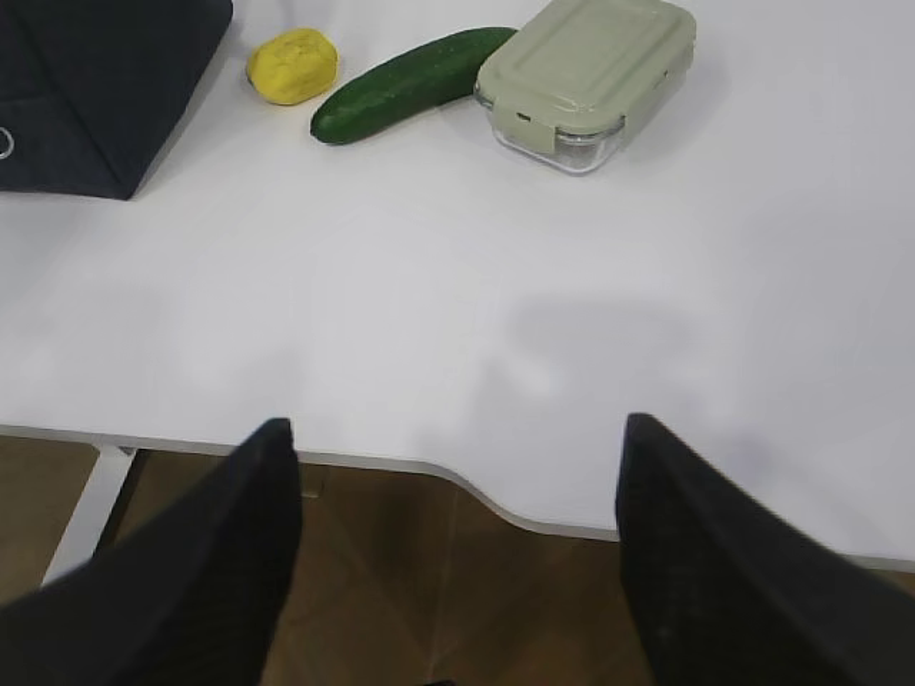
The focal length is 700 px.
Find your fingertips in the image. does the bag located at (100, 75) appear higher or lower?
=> Higher.
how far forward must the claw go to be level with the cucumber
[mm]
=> 420
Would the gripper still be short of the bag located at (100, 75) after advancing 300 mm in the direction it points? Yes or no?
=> Yes.
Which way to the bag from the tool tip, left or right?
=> left
